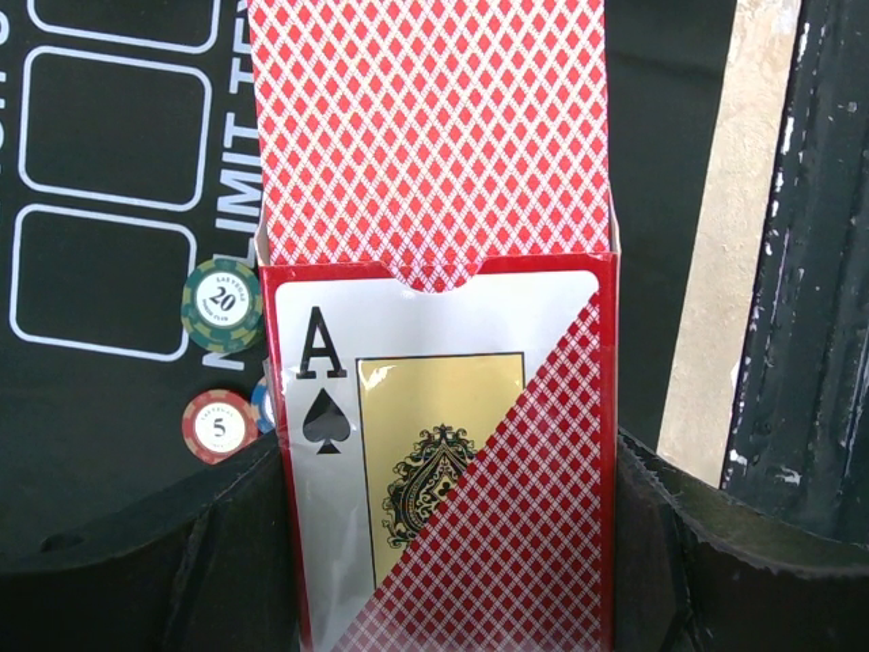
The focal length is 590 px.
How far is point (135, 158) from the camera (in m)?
0.294
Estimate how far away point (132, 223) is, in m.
0.298
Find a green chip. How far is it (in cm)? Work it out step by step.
Pixel: (224, 326)
Edges: (222, 258), (222, 352)
Size in the image = 352 - 258 = 94 px
Physical size ≈ 4.6 cm
Distance from the camera = focal length * physical size / size in the image = 590 * 4.6 / 94 = 28.9 cm
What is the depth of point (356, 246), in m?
0.105
